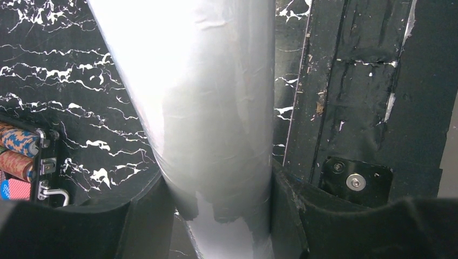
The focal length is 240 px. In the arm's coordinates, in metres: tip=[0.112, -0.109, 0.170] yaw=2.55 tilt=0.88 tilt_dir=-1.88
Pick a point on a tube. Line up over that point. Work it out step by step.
Tube: at (191, 47)
Where the gripper would land: (263, 140)
Offset right in the image ~ 0.021 m (measured in the arm's xy plane; from this camera angle, the point appears left of the landing spot)
Offset up in the image ~ 0.044 m
Image right, in the arm's axes = (cos(yaw), sin(yaw)) = (cos(2.55), sin(2.55)) = (-0.830, 0.558)
Image up, in the arm's axes = (-sin(yaw), cos(yaw)) = (-0.558, -0.830)
Move = offset right * image right + offset up * image up = 0.021 * (-0.830, 0.558) + 0.044 * (-0.558, -0.830) = (-0.042, -0.025) m
Goal = tip + move = (0.112, -0.109) + (-0.042, -0.025) = (0.070, -0.134) m
Length of the move = sqrt((-0.042)**2 + (-0.025)**2) = 0.049 m
Lined up before moving (within 0.02 m)? 0.049 >= 0.02, so no
